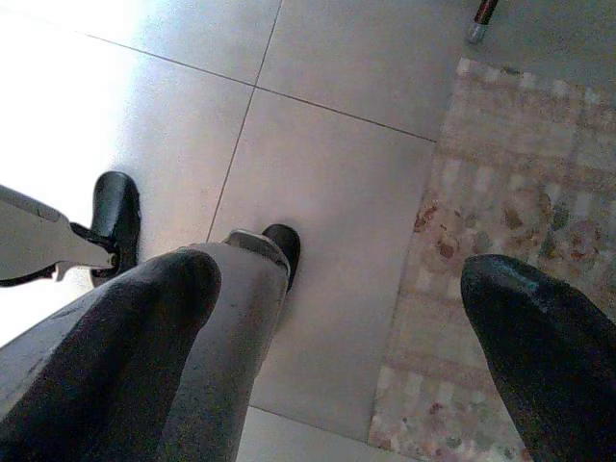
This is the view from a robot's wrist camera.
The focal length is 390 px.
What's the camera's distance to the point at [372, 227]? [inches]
approximately 23.5in
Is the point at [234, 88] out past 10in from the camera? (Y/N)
Y
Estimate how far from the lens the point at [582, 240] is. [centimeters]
approximately 58.3cm
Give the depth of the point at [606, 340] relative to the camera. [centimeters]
approximately 6.3cm
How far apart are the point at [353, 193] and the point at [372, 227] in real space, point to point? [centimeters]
approximately 5.9cm
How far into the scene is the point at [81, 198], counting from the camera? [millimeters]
approximately 602mm
